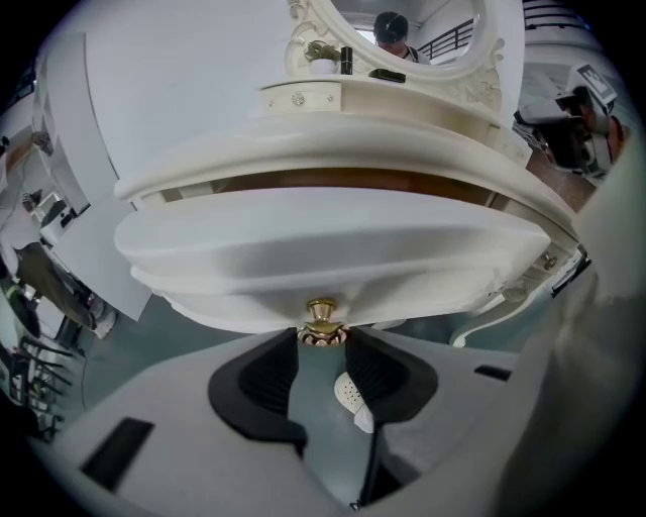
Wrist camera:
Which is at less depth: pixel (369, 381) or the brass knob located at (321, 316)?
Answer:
pixel (369, 381)
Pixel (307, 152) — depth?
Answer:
76 mm
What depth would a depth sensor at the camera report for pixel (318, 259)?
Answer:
77 mm
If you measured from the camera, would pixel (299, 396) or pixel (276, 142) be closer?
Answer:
pixel (276, 142)
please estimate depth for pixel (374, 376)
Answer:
65 mm
